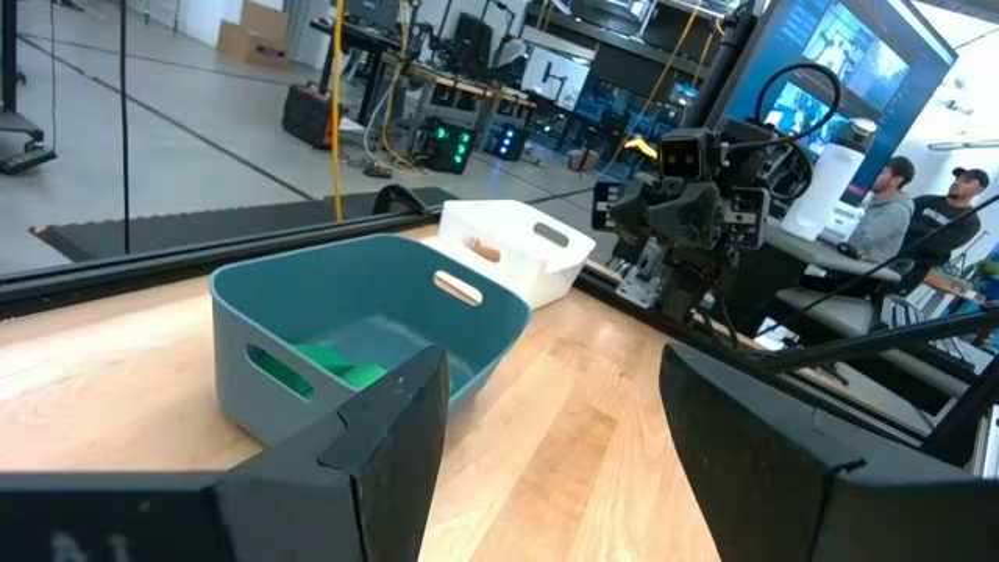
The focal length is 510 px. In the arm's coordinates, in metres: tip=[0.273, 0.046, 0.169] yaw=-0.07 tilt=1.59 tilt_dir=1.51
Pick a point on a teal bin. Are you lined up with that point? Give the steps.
Teal bin: pixel (367, 337)
Where the gripper would land if lowered straight down: below the image
Gap right in the image ≈ -0.069 m
Gap up in the image ≈ 0.278 m
Image right, in the arm's axes = (cos(yaw), sin(yaw)) = (cos(-0.07), sin(-0.07)) = (0.998, -0.070)
Image up, in the arm's axes = (-sin(yaw), cos(yaw)) = (0.070, 0.998)
Move = gap right · image right + gap up · image up = -0.069 · (0.998, -0.070) + 0.278 · (0.070, 0.998) = (-0.049, 0.282) m
Target = tip + move = (0.273, 0.046) + (-0.049, 0.282) = (0.224, 0.328) m
Distance to move = √((-0.049)² + 0.282²) = 0.286 m
Lined up (within 0.02 m)? 0.286 ≥ 0.02, so no
